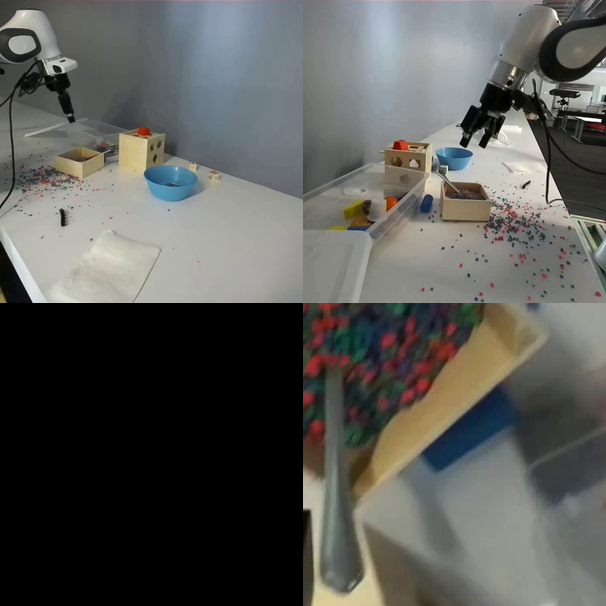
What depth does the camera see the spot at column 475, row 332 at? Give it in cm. It's about 33.5 centimeters away.
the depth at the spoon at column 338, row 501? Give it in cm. Its depth is about 32.0 centimeters.
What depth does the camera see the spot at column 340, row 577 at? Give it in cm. Estimated at 32.7 centimeters.
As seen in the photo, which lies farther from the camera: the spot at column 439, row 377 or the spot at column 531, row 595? The spot at column 531, row 595.
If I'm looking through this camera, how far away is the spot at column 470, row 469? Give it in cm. Somewhere near 42.6 centimeters.
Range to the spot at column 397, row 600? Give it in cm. The depth is 39.9 centimeters.
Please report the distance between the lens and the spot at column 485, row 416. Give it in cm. It's roughly 36.7 centimeters from the lens.
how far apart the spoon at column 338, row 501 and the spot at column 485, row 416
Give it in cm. They're about 9.8 centimeters apart.
